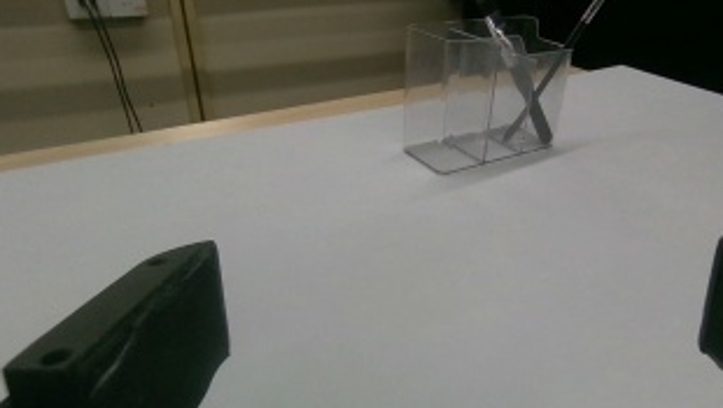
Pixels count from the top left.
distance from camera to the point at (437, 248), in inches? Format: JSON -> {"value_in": 11.8}
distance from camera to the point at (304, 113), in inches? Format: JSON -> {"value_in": 22.1}
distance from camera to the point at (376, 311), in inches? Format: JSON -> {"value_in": 10.0}
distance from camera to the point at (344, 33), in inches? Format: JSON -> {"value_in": 64.4}
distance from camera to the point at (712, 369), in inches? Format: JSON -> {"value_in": 8.4}
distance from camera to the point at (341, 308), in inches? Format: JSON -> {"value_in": 10.1}
